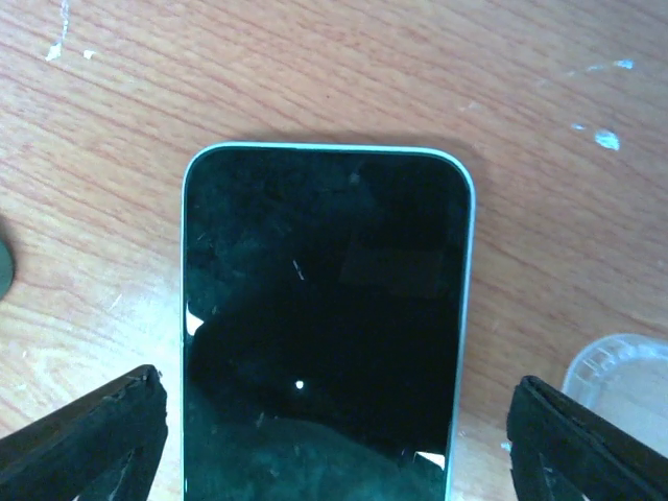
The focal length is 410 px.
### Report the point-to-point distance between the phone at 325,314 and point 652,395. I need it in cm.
About 8.7 centimetres.

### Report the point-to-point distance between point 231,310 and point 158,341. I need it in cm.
About 2.9 centimetres.

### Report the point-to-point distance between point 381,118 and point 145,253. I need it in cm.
About 7.4 centimetres.

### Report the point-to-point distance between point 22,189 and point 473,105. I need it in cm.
About 12.6 centimetres.

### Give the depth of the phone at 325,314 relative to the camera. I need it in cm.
Approximately 10.2 centimetres.

